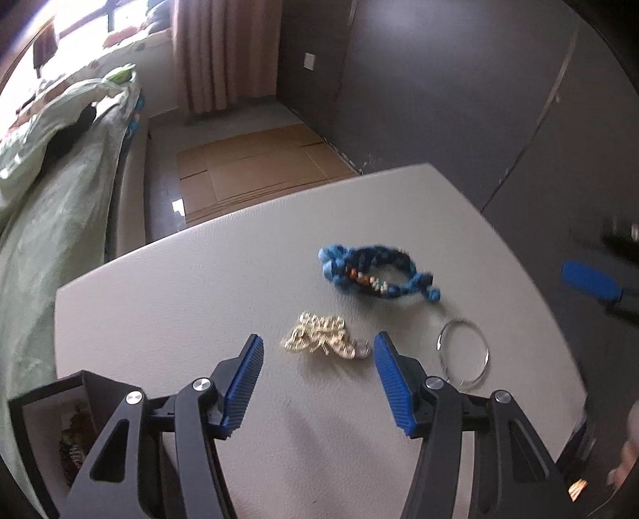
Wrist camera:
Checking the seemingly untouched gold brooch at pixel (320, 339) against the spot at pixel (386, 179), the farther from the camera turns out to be the spot at pixel (386, 179).
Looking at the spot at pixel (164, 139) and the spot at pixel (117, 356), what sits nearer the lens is the spot at pixel (117, 356).
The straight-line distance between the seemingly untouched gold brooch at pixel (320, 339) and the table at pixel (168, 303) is 0.107 m.
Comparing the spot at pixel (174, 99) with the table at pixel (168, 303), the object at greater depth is the spot at pixel (174, 99).
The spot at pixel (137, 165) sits 0.624 m from the camera.
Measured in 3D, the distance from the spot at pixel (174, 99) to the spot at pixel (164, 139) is 0.284 m.
